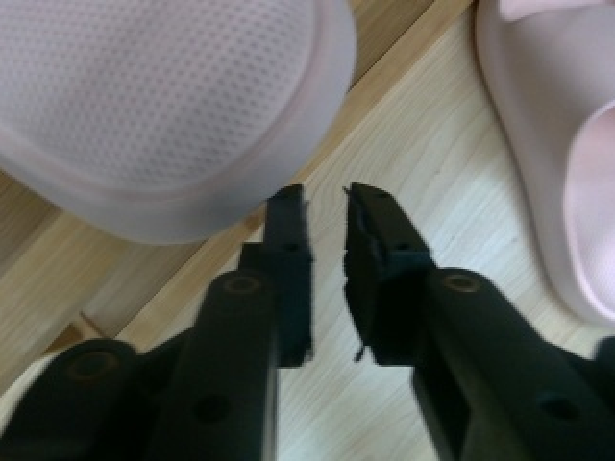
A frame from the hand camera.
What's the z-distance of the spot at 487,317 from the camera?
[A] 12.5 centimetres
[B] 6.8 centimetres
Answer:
[B] 6.8 centimetres
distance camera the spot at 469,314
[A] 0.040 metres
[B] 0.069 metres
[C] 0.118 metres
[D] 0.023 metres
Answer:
[B] 0.069 metres
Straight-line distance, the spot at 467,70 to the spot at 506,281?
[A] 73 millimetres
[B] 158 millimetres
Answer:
[B] 158 millimetres
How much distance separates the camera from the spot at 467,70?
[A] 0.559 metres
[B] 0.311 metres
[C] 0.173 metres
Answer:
[B] 0.311 metres
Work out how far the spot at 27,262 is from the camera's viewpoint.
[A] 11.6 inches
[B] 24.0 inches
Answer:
[A] 11.6 inches
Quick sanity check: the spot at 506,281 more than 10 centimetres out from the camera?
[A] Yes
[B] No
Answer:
[A] Yes
